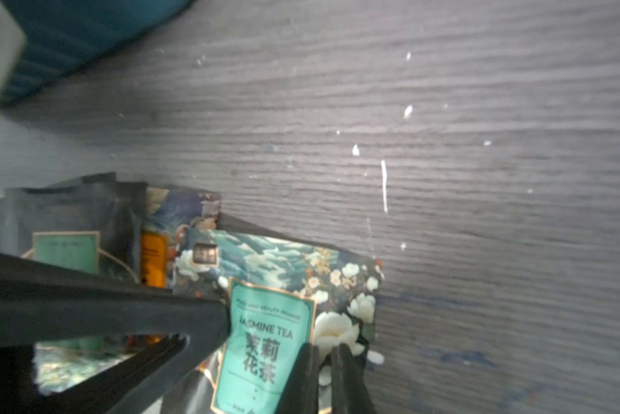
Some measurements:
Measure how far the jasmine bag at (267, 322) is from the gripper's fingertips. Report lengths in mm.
26 mm

